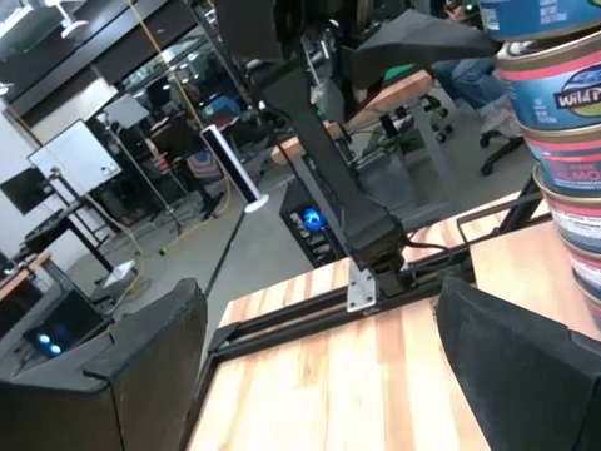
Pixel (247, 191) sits 4.35 m from the camera.
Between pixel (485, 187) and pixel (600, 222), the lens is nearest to pixel (600, 222).
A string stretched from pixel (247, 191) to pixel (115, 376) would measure 4.34 m.
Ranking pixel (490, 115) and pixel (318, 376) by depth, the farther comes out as pixel (490, 115).
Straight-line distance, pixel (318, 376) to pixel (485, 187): 1.97 m.
